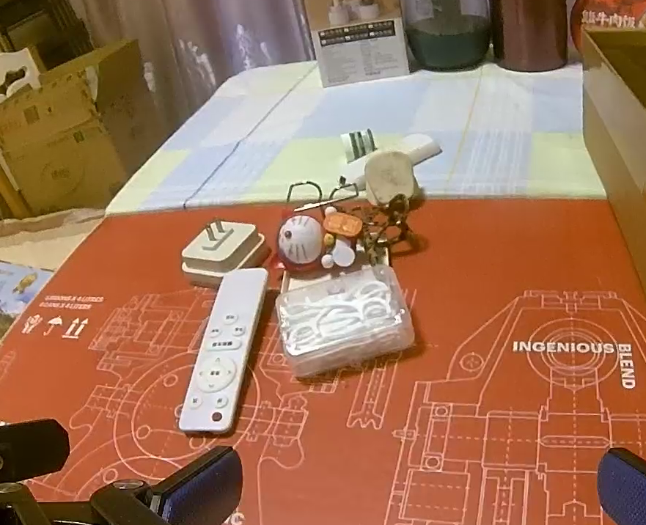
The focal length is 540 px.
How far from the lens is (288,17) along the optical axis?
169.4cm

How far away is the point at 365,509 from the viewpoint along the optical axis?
0.280m

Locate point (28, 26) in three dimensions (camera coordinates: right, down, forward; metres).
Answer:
(-1.113, -0.878, 1.689)

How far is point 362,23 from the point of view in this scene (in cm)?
73.8

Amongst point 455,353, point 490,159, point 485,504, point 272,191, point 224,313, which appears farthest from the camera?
point 272,191

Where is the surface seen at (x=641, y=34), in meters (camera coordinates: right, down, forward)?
(0.299, -0.235, 0.442)

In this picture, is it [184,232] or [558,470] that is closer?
[558,470]

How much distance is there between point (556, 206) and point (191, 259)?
1.067 ft

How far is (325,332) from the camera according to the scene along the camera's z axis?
1.203 ft

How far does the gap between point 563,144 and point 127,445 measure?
0.504m

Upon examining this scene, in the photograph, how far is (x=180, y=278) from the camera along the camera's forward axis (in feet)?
1.653

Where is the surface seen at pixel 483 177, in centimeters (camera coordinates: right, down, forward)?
(15.4, -8.5, 51.8)

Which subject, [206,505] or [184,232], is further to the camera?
[184,232]

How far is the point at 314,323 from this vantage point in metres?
0.376

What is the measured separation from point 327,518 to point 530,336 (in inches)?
7.08

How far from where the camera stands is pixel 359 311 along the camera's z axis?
373mm

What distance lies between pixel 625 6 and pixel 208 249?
0.630 m

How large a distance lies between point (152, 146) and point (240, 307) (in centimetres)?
119.9

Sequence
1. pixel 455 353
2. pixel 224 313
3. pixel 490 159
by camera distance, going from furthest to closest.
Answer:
pixel 490 159, pixel 224 313, pixel 455 353

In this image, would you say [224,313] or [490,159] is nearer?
[224,313]

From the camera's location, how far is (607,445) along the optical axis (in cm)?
26.7

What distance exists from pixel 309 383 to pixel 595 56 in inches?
14.32

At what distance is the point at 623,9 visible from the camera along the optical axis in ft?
2.046
